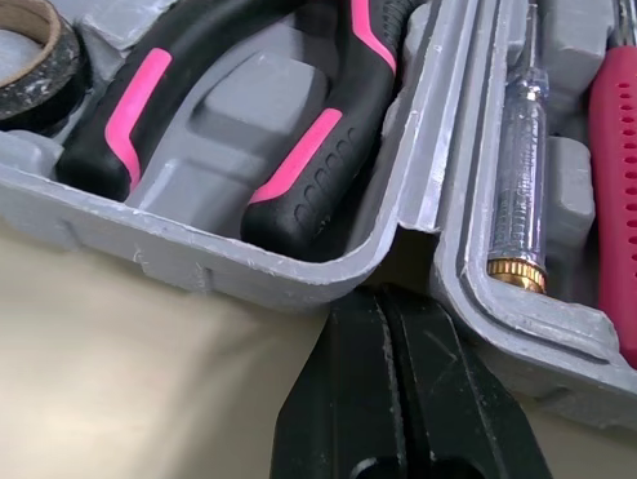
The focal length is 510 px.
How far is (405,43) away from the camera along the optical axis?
0.381 feet

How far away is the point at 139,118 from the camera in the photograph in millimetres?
89

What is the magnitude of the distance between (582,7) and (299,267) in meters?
0.12

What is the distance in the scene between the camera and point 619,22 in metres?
0.15

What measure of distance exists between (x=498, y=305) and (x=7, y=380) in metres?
0.08

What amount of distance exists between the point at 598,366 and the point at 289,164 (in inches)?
2.28

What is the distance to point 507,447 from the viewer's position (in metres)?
0.06

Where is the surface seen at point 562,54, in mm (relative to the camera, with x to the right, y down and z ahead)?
(62, -47, 128)

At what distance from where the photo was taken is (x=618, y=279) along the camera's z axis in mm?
94

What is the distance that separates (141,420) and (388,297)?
46 mm

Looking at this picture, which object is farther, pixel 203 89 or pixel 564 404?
pixel 203 89

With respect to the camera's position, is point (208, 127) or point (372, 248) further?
point (208, 127)

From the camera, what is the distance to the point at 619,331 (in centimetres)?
8.7

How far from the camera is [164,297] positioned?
0.10m

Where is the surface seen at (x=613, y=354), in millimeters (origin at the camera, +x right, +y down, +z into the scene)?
(46, 18, 76)

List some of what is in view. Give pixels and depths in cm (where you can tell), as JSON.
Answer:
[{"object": "pink-and-black pliers", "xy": [325, 151], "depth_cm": 8.8}, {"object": "clear-handled tester screwdriver", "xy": [522, 168]}]

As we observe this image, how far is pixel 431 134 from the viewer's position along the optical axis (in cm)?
9.4
